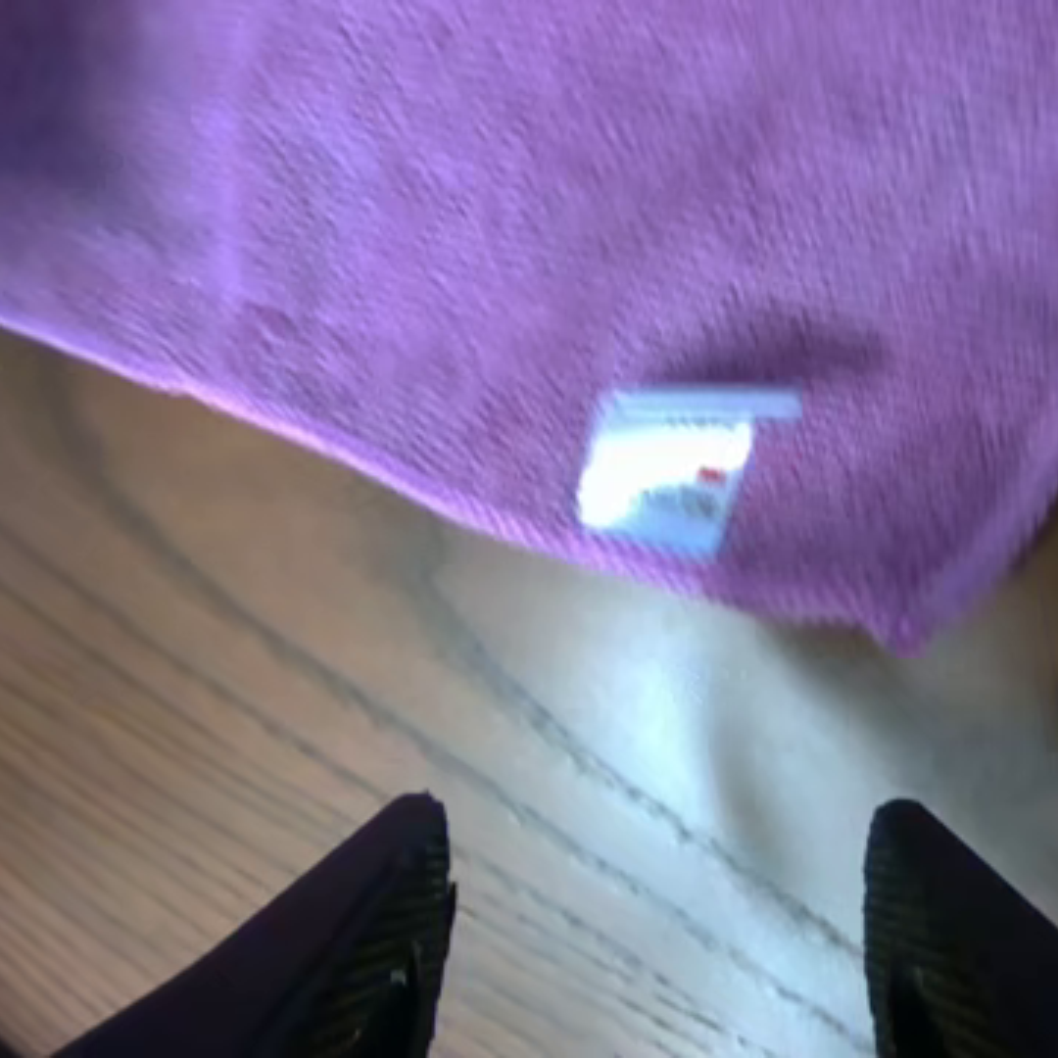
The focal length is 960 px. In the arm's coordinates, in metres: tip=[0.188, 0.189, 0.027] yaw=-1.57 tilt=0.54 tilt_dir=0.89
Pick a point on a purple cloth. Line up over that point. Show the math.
Purple cloth: pixel (389, 218)
Spot straight below the gripper: (780, 750)
Offset right in the picture ≈ -0.060 m
Offset up in the picture ≈ 0.076 m
Picture right, in the arm's axes = (cos(yaw), sin(yaw)) = (cos(-1.57), sin(-1.57)) = (0.001, -1.000)
Picture up, in the arm's axes = (-sin(yaw), cos(yaw)) = (1.000, 0.001)
Move = offset right * picture right + offset up * picture up = -0.060 * (0.001, -1.000) + 0.076 * (1.000, 0.001) = (0.076, 0.060) m
Target = tip + move = (0.188, 0.189) + (0.076, 0.060) = (0.264, 0.249) m
Distance to move = sqrt(0.076^2 + 0.060^2) = 0.097 m
Already lined up (within 0.02 m)? 0.097 >= 0.02, so no
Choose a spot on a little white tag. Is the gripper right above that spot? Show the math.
Little white tag: pixel (671, 451)
Spot straight below the gripper: (780, 750)
Offset right in the picture ≈ -0.012 m
Offset up in the picture ≈ 0.041 m
Picture right, in the arm's axes = (cos(yaw), sin(yaw)) = (cos(-1.57), sin(-1.57)) = (0.001, -1.000)
Picture up, in the arm's axes = (-sin(yaw), cos(yaw)) = (1.000, 0.001)
Move = offset right * picture right + offset up * picture up = -0.012 * (0.001, -1.000) + 0.041 * (1.000, 0.001) = (0.041, 0.012) m
Target = tip + move = (0.188, 0.189) + (0.041, 0.012) = (0.229, 0.201) m
Distance to move = sqrt(0.041^2 + 0.012^2) = 0.043 m
Lined up (within 0.02 m)? 0.043 >= 0.02, so no
